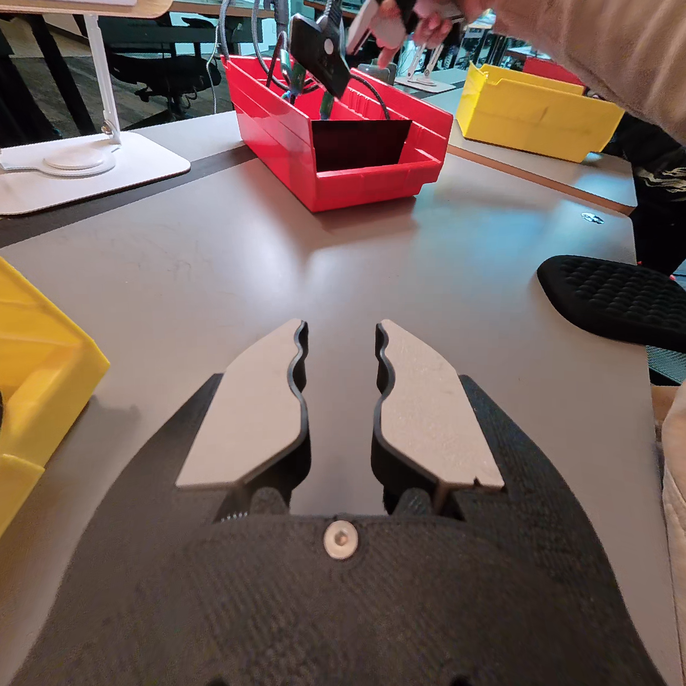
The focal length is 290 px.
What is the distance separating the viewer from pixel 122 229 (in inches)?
11.98

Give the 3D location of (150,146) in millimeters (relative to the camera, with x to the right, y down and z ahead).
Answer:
(-286, -292, 427)

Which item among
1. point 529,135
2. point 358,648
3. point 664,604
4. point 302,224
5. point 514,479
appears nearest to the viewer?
point 358,648

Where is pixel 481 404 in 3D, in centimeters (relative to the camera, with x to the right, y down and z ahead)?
(4.0, 1.8, 8.3)

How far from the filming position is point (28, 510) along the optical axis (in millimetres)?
150

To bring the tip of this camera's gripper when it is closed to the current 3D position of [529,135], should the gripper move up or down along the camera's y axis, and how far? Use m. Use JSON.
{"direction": "up", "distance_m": 0.428}

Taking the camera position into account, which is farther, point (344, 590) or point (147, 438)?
point (147, 438)

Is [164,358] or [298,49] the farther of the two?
[298,49]

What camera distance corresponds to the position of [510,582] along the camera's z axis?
1.78 inches

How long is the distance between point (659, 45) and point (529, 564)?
1.406 ft

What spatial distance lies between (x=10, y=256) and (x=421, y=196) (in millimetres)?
488

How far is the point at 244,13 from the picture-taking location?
1467 mm

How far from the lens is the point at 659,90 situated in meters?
0.268

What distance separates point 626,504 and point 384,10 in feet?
1.796

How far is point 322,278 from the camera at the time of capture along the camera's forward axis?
0.298 meters

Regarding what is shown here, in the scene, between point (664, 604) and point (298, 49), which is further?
point (298, 49)

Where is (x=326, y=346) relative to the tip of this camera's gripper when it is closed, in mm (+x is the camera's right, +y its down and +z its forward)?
(-14, 12, 99)

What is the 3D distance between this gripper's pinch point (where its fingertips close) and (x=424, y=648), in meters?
0.117

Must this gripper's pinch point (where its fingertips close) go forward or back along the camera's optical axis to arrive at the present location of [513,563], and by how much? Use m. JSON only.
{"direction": "back", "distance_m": 0.097}

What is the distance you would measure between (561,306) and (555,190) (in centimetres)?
37.7

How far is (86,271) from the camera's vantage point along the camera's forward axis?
0.261 metres

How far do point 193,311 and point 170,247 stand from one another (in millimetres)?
99

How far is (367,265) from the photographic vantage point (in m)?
0.322

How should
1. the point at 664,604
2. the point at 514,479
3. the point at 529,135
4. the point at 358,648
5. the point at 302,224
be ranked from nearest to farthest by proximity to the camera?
the point at 358,648
the point at 514,479
the point at 664,604
the point at 302,224
the point at 529,135

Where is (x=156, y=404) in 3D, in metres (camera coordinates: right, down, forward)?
(-0.126, 0.041, 0.194)

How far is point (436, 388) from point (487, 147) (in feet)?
2.433

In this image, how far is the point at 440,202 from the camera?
1.470 feet
